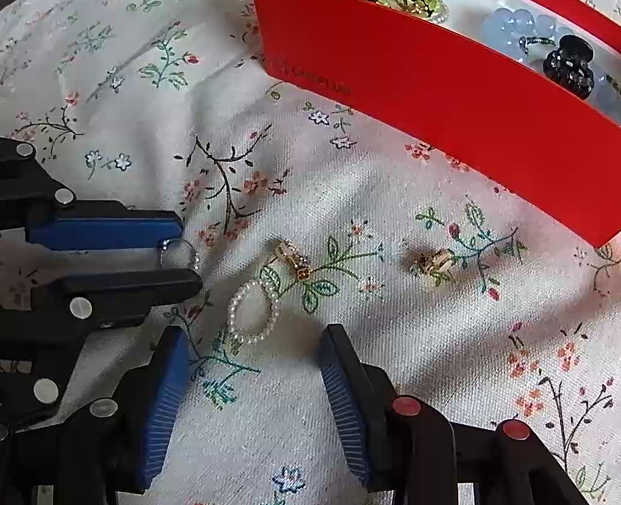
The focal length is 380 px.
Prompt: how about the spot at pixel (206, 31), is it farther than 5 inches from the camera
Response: Yes.

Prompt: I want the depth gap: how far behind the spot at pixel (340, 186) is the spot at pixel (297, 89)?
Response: 1.0 inches.

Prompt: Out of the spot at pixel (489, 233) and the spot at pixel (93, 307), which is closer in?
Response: The spot at pixel (93, 307).

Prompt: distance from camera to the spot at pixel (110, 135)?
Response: 6.1 inches.

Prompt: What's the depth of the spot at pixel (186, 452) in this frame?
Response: 4.1 inches.

